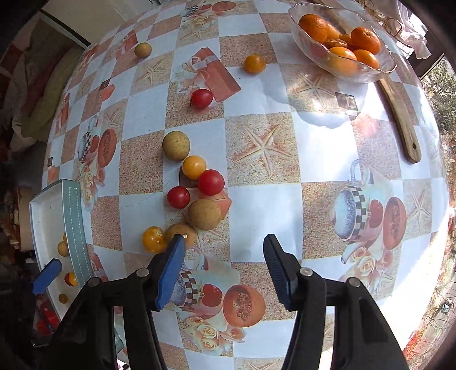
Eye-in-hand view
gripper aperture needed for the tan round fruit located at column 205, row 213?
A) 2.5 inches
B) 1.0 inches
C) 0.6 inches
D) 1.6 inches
B
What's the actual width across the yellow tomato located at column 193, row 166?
0.7 inches
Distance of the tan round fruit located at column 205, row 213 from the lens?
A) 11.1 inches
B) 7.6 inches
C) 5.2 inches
C
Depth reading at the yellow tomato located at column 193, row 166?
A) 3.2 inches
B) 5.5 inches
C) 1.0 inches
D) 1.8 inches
B
